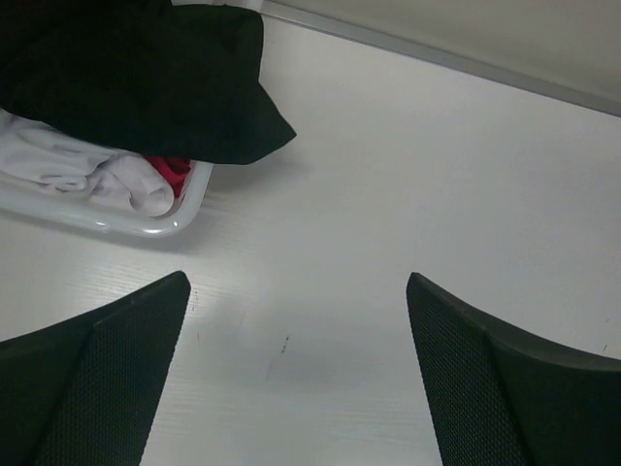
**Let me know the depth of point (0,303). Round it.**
~36cm

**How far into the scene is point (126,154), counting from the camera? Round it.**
~35cm

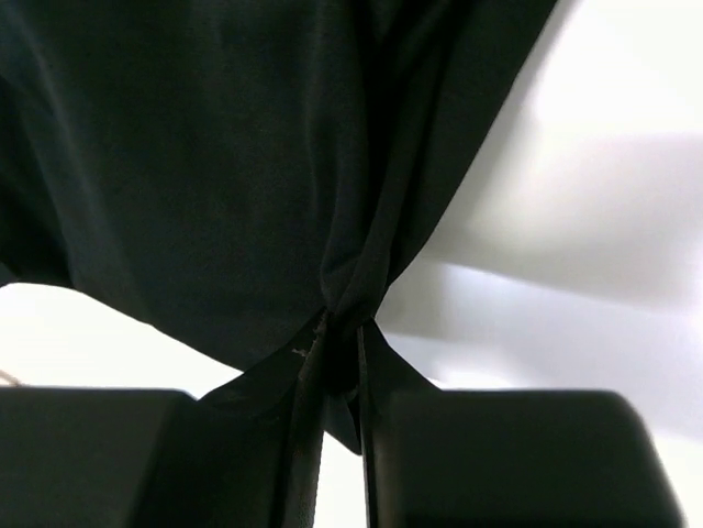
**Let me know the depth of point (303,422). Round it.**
~9cm

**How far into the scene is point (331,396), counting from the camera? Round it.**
~15cm

